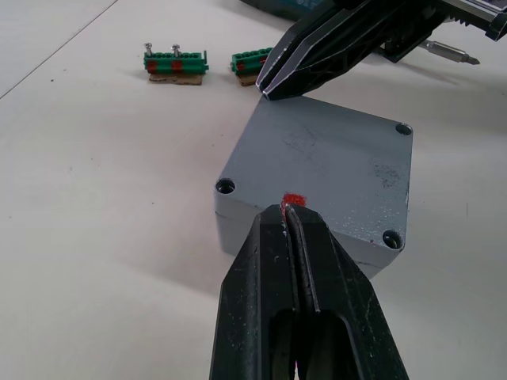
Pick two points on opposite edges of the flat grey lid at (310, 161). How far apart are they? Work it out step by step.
True span: about 7.5 cm
Endpoints: (239, 142), (408, 188)
Span in pixels = sqrt((408 - 239)^2 + (188 - 142)^2) = 175 px
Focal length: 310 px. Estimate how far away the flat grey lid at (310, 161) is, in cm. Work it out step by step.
Distance from the camera = focal length * true span / span in pixels = 310 * 7.5 / 175 = 13.3 cm
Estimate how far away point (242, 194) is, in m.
0.12
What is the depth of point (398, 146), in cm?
14.3
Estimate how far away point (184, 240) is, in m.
0.17
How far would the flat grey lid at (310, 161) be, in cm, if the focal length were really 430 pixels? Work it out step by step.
Distance from the camera = focal length * true span / span in pixels = 430 * 7.5 / 175 = 18.4 cm
